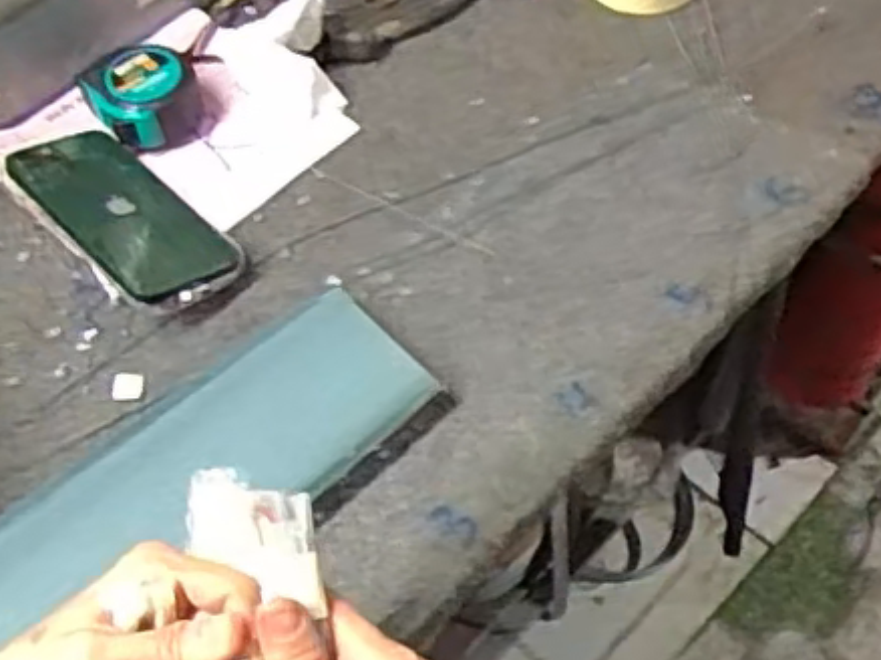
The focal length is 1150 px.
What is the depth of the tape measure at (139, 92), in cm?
73.6
